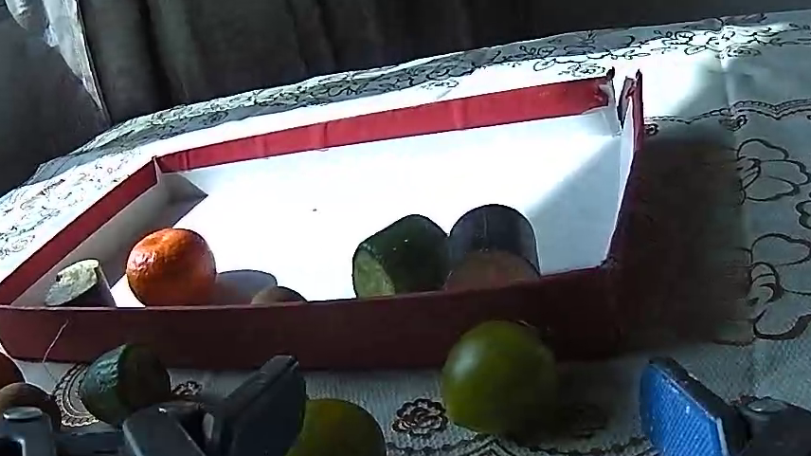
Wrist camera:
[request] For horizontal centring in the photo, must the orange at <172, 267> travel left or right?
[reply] right
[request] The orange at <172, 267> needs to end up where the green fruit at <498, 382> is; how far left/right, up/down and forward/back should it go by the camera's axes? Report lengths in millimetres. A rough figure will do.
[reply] 146 mm right, then 21 mm down, then 109 mm back
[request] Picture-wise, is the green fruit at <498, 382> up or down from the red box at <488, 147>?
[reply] down
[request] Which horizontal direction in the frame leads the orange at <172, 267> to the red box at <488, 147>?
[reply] right
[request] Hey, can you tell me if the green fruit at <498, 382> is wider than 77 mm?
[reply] no
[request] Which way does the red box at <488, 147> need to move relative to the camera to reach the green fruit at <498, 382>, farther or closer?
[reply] closer
